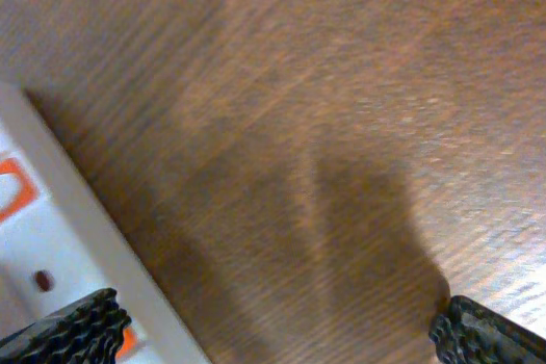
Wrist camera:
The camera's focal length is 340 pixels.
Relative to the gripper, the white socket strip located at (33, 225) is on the left.
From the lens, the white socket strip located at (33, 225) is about 4 in away.
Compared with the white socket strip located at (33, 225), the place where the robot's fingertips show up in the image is lower.
